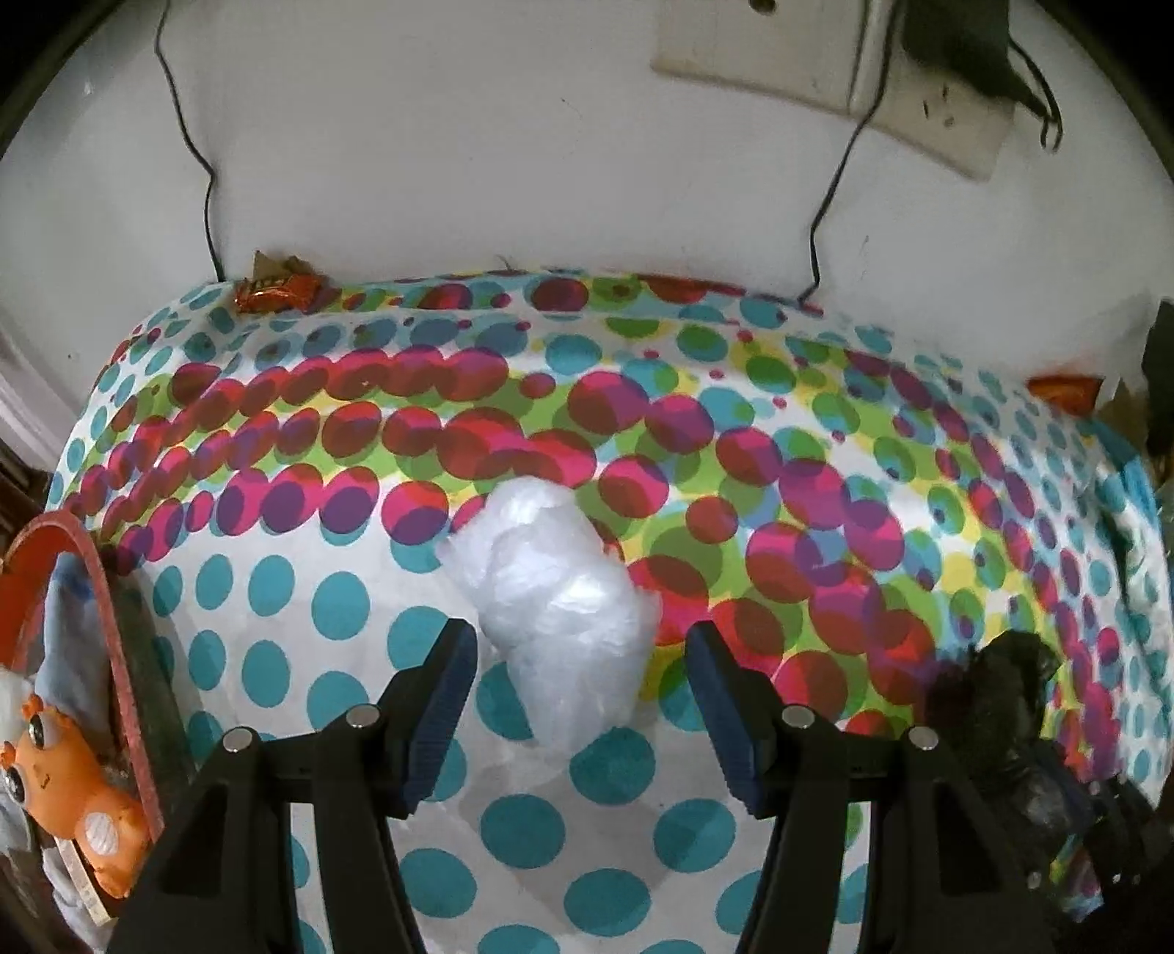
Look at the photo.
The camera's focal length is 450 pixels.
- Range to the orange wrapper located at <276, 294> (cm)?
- About 20.9 centimeters.
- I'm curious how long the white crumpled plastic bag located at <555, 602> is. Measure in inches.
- About 2.9 inches.
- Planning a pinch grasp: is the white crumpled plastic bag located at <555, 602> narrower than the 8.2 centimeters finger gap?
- Yes.
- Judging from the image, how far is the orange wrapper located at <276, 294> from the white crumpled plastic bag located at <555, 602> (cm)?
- About 26.1 centimeters.
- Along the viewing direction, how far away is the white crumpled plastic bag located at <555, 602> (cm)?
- About 10.1 centimeters.
